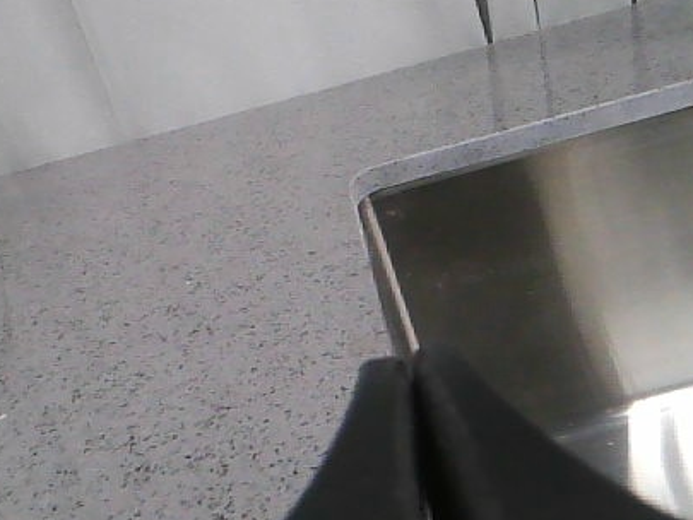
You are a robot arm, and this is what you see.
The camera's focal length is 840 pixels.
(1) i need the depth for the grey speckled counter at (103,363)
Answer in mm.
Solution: 332 mm
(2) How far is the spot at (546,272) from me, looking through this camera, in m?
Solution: 0.483 m
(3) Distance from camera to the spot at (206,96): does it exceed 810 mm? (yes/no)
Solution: No
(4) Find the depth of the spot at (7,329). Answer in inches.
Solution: 14.9 in
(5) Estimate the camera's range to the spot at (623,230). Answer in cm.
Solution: 47.8 cm
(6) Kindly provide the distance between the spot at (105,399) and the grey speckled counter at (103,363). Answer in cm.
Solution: 2.4 cm
